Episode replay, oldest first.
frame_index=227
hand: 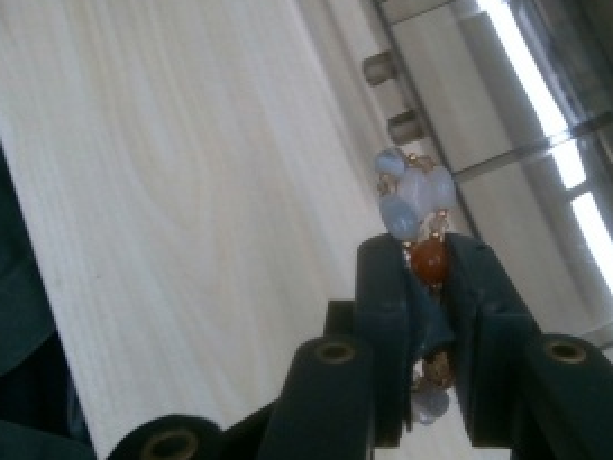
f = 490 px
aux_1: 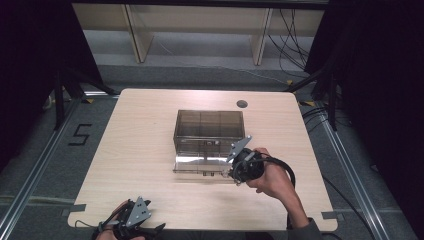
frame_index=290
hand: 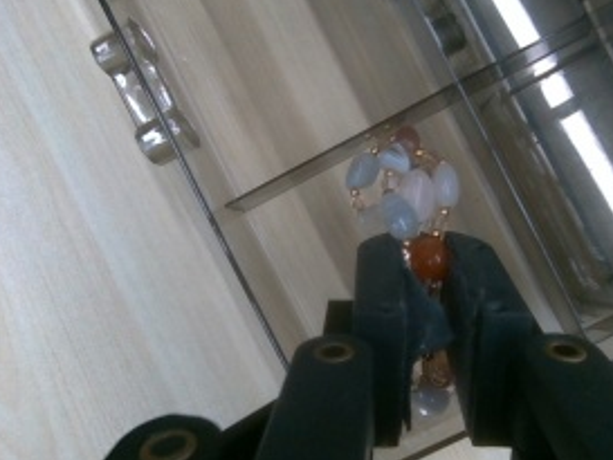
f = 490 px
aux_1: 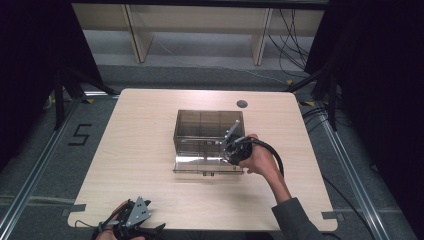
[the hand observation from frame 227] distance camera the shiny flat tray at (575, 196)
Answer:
0.209 m.
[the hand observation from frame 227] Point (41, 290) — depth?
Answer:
The depth is 0.291 m.
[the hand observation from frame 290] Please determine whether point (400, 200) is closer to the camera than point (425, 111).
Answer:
Yep.
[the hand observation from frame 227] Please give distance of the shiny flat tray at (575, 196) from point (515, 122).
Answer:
Close to 0.044 m.
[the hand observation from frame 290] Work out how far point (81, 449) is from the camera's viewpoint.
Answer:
Close to 0.171 m.
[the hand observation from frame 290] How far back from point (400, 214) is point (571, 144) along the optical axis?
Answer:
Roughly 0.062 m.
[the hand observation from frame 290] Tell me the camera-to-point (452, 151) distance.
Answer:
Approximately 0.165 m.
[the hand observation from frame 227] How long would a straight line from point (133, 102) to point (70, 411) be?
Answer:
My estimate is 0.188 m.
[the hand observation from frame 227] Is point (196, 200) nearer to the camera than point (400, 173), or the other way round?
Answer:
Point (400, 173) is in front.
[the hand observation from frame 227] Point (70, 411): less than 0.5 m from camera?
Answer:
Yep.
